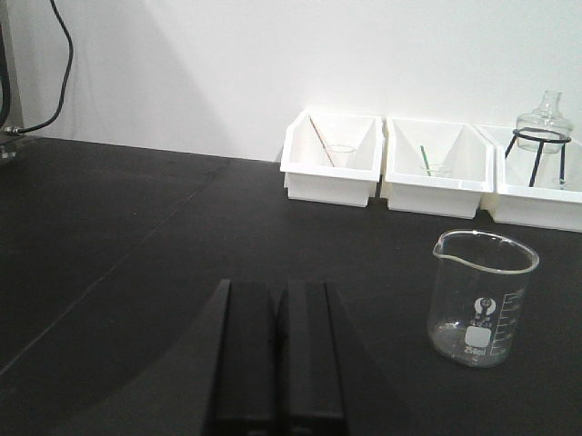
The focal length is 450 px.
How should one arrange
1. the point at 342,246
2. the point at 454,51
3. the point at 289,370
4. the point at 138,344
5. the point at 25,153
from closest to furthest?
the point at 289,370
the point at 138,344
the point at 342,246
the point at 454,51
the point at 25,153

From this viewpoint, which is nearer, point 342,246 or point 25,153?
point 342,246

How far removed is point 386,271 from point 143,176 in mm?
469

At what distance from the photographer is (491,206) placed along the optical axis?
2.280 ft

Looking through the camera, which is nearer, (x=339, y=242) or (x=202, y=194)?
(x=339, y=242)

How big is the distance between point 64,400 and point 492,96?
814 mm

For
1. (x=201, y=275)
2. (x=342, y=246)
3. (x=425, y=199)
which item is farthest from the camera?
(x=425, y=199)

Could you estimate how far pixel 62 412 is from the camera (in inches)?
12.30

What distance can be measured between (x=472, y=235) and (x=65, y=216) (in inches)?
20.17

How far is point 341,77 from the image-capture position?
2.821 feet

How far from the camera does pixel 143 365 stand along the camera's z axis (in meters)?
0.360

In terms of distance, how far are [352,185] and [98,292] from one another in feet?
1.317

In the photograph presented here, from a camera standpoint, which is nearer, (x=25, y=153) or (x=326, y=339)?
(x=326, y=339)

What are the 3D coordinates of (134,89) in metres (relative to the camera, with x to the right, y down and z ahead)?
(-0.300, -0.224, 0.928)

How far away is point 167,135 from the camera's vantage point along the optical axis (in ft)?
3.117

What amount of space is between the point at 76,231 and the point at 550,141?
2.224 ft

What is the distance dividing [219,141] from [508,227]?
1.834 ft

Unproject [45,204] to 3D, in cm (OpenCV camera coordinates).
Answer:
(-34.0, 0.9, 65.5)

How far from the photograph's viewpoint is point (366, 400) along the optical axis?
74 mm

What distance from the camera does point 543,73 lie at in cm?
80.6

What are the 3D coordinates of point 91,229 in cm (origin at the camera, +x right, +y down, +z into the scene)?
(-24.5, 4.0, 58.7)

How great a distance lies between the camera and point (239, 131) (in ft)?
3.035

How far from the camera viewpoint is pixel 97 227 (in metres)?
0.591
